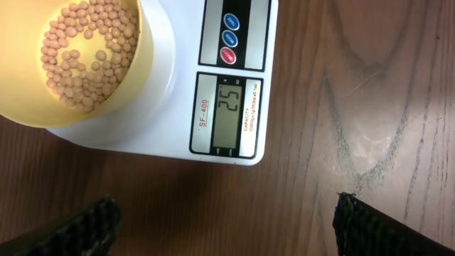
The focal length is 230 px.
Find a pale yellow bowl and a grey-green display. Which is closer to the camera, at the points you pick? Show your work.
Pale yellow bowl: at (20, 71), depth ≈ 16.7 cm
Grey-green display: at (227, 131), depth ≈ 19.4 cm
Compare the depths: 16.7 < 19.4
Closer: pale yellow bowl
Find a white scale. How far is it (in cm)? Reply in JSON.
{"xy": [160, 67], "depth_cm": 18.5}
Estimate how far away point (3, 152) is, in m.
0.236
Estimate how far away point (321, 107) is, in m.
0.204
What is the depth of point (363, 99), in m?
0.200
